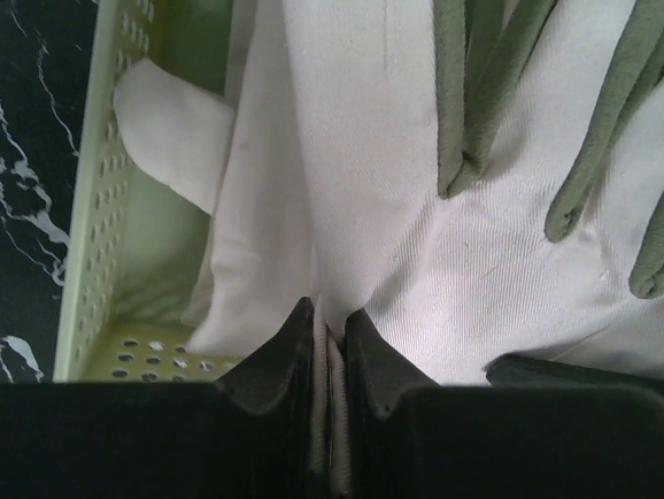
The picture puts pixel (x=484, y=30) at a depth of 5 inches.
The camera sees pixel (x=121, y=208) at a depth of 9 inches.
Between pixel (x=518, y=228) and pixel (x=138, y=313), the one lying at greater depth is pixel (x=138, y=313).
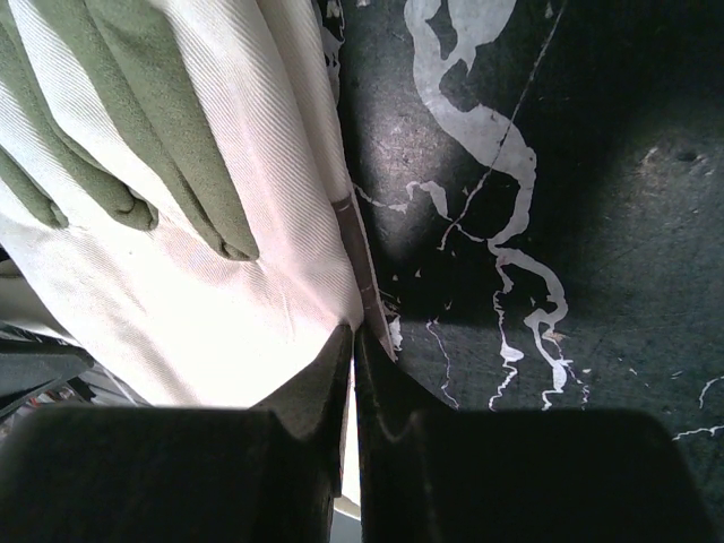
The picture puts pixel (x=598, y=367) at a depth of 5 inches.
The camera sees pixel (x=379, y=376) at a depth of 4 inches.
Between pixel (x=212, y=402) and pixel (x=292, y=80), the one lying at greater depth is pixel (x=212, y=402).
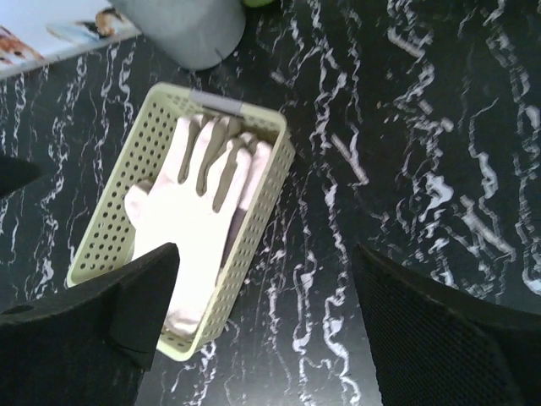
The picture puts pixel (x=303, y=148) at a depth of 18 inches.
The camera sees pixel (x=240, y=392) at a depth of 16 inches.
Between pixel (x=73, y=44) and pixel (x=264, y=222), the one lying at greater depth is pixel (x=73, y=44).
